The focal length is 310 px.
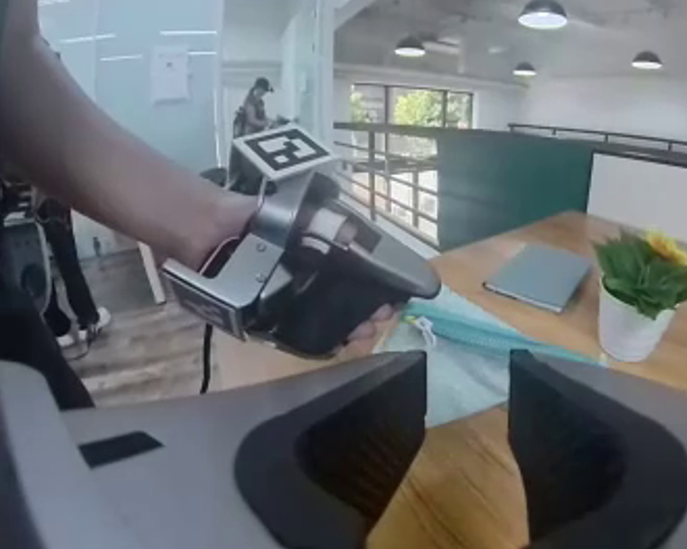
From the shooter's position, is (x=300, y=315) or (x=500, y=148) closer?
(x=300, y=315)

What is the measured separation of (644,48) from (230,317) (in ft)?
20.24

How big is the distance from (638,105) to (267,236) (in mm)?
6111

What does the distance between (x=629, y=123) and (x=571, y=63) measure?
5.128ft

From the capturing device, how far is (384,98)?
178.14 inches

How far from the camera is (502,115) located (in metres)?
4.85

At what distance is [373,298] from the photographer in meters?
0.24

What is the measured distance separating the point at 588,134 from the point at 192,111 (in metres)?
5.99

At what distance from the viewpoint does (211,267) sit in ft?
0.72

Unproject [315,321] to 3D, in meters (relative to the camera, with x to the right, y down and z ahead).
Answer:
(-0.021, 0.034, 0.246)

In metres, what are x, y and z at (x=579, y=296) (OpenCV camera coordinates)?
(0.393, 0.057, 0.445)

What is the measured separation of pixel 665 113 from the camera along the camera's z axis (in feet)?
9.02

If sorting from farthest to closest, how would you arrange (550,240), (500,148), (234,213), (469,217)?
(469,217), (500,148), (550,240), (234,213)

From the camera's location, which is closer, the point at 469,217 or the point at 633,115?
the point at 469,217

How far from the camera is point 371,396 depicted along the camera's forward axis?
0.09 metres

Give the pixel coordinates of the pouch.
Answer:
(473, 346)

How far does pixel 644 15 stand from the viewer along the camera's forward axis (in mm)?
2237

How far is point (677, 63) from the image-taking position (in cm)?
217.7
